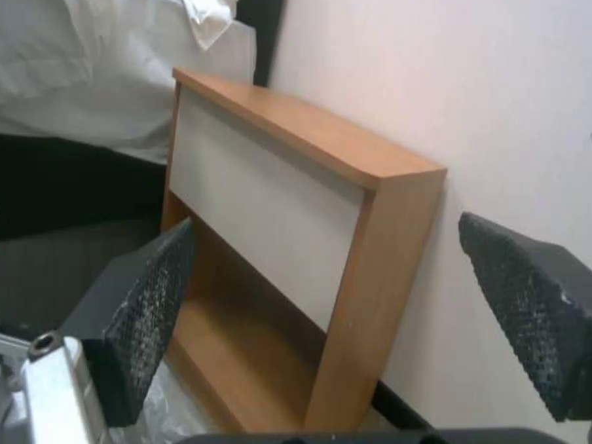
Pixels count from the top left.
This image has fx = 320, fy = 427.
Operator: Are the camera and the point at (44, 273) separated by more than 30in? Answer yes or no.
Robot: no
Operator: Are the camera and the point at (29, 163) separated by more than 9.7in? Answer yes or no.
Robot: yes
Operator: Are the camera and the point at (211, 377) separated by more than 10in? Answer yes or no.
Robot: yes
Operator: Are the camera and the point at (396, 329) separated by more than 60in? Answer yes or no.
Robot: no
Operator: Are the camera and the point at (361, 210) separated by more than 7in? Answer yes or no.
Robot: yes
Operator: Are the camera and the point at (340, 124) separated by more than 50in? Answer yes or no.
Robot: no
